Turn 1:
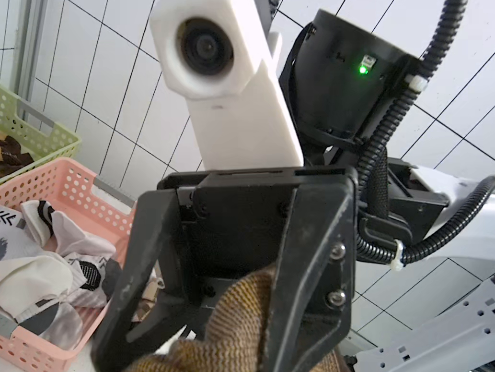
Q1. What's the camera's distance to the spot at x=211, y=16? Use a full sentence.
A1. From the viewpoint of this photo, the spot at x=211, y=16 is 115 mm away.

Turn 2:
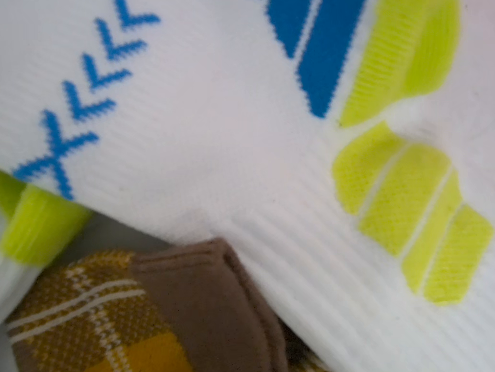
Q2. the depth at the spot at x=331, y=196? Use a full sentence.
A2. From the look of it, the spot at x=331, y=196 is 91 mm from the camera.

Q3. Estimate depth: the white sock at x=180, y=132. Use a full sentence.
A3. The depth of the white sock at x=180, y=132 is 80 mm.

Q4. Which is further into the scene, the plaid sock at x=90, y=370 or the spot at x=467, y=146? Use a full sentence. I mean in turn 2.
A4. Of the plaid sock at x=90, y=370 and the spot at x=467, y=146, the camera is farther from the spot at x=467, y=146.

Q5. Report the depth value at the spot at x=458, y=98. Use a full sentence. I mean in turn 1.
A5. The distance from the camera to the spot at x=458, y=98 is 560 mm.

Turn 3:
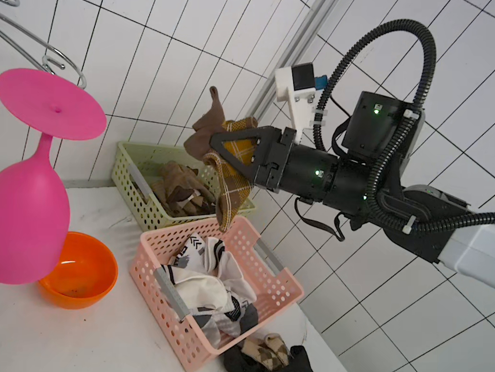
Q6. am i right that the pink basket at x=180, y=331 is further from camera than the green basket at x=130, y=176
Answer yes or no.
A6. No.

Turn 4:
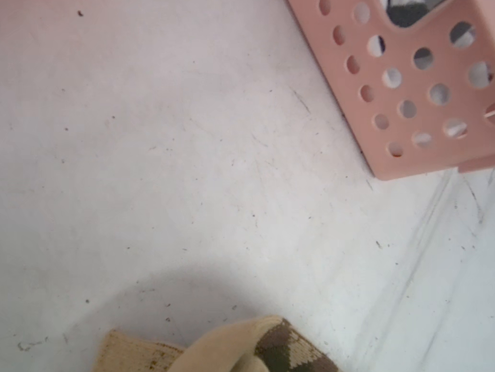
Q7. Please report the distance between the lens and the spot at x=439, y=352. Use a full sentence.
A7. The photo places the spot at x=439, y=352 at a depth of 193 mm.

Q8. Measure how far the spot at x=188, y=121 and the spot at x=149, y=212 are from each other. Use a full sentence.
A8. In the real scene, the spot at x=188, y=121 and the spot at x=149, y=212 are separated by 44 mm, point to point.

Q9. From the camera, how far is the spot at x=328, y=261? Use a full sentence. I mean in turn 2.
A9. Along the camera's viewing axis, the spot at x=328, y=261 is 85 mm out.

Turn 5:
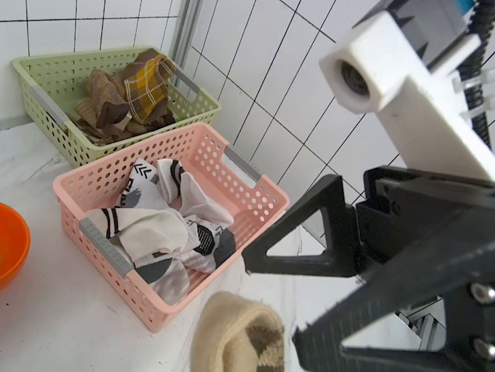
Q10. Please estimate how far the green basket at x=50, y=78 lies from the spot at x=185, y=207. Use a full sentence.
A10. The green basket at x=50, y=78 and the spot at x=185, y=207 sit about 315 mm from each other.

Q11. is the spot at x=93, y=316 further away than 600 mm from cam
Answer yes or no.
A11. No.

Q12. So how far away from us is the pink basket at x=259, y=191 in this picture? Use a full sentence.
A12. The scene depth at the pink basket at x=259, y=191 is 549 mm.

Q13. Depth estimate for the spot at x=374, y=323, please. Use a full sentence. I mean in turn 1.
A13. The spot at x=374, y=323 sits 731 mm from the camera.

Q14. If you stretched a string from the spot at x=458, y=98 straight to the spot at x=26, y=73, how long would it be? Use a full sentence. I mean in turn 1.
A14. Going straight from the spot at x=458, y=98 to the spot at x=26, y=73 covers 792 mm.

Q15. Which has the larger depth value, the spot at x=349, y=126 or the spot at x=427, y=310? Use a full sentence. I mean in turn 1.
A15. In terms of distance to the camera, between the spot at x=349, y=126 and the spot at x=427, y=310 the larger belongs to the spot at x=427, y=310.

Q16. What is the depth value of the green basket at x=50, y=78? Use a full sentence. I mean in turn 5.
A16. The distance between the lens and the green basket at x=50, y=78 is 533 mm.

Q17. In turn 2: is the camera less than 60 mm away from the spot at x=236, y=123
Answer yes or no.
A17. No.

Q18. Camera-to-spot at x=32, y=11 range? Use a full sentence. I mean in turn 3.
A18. The spot at x=32, y=11 lies at roughly 417 mm from the camera.

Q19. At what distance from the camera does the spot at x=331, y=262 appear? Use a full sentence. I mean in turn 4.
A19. From where the picture was taken, the spot at x=331, y=262 is about 172 mm away.

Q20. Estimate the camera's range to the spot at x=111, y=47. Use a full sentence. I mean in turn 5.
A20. The estimated depth of the spot at x=111, y=47 from the camera is 617 mm.

